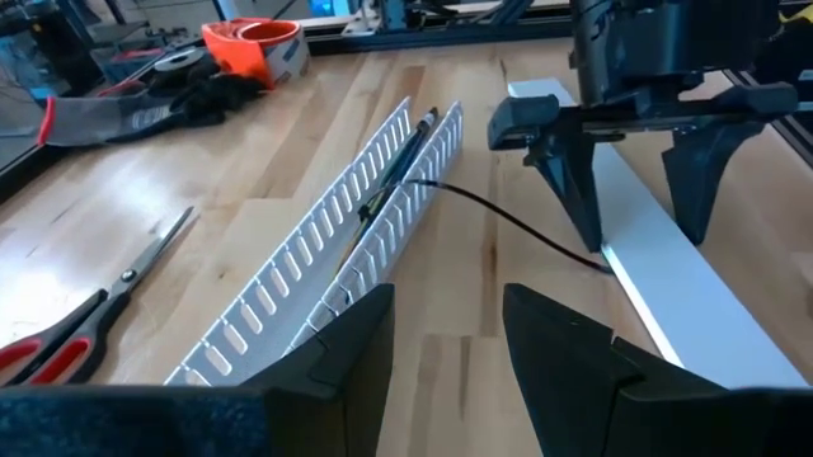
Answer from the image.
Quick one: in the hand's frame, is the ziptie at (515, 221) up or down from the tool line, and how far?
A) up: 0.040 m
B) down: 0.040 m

B

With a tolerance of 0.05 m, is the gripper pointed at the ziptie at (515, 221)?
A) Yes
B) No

B

